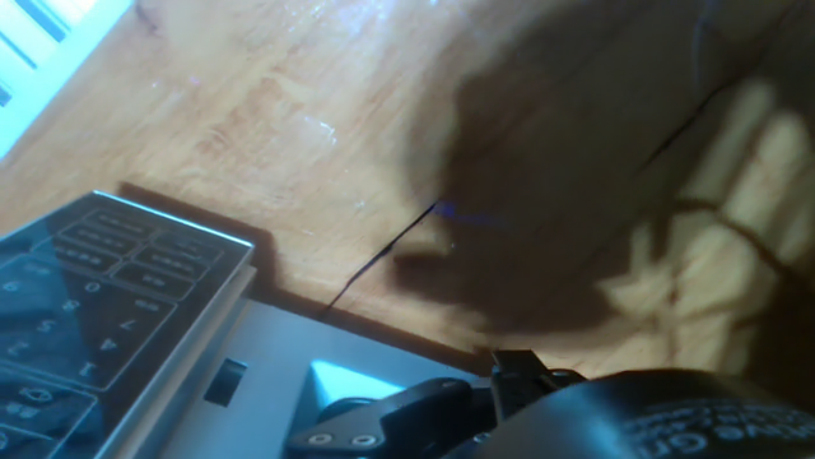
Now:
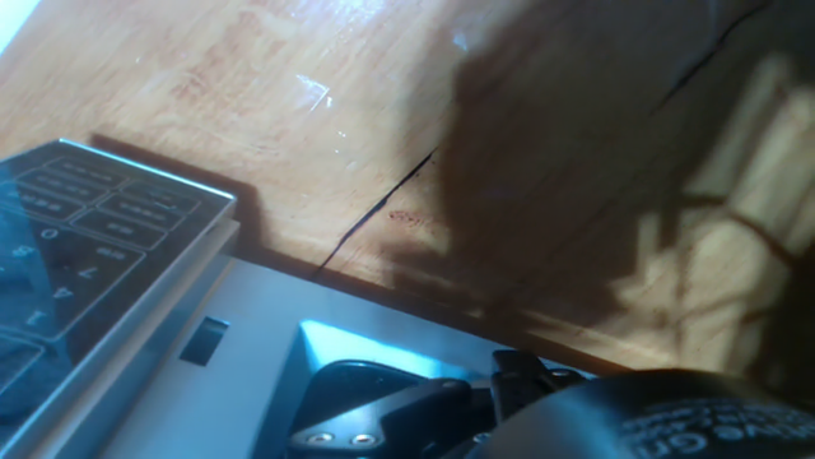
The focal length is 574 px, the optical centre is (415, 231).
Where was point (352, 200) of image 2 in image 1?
[360, 246]
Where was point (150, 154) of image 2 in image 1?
[175, 202]
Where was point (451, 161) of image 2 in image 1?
[452, 211]
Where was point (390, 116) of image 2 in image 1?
[396, 171]
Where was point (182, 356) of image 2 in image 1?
[206, 397]
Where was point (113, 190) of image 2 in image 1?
[145, 242]
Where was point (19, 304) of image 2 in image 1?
[73, 356]
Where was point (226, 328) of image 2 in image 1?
[244, 369]
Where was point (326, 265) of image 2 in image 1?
[334, 305]
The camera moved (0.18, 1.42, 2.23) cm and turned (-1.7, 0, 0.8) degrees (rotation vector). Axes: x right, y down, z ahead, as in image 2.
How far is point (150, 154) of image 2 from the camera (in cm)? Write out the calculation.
Match in image 1: (175, 202)
Lens distortion: small
Corrected for the turn = (175, 202) rotated by (1.7, 0, -0.8) degrees = (174, 188)
Shift in y = 188 − 154 = 34 px
Pixels from centre = 188 − 231 = -43 px
Depth = (focal length × move down − pixels from centre × move ahead) / shift = (574 × 1.42 − (-43) × 2.23) / 34 = (815.08 − (-95.89)) / 34 = 910.97 / 34 = 26.8 cm
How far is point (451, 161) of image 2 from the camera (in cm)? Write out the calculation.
Match in image 1: (452, 211)
Lens distortion: small
Corrected for the turn = (452, 211) rotated by (1.7, 0, -0.8) degrees = (452, 193)
Shift in y = 193 − 161 = 32 px
Pixels from centre = 193 − 231 = -38 px
Depth = (focal length × move down − pixels from centre × move ahead) / shift = (574 × 1.42 − (-38) × 2.23) / 32 = (815.08 − (-84.74)) / 32 = 899.82 / 32 = 28.1 cm
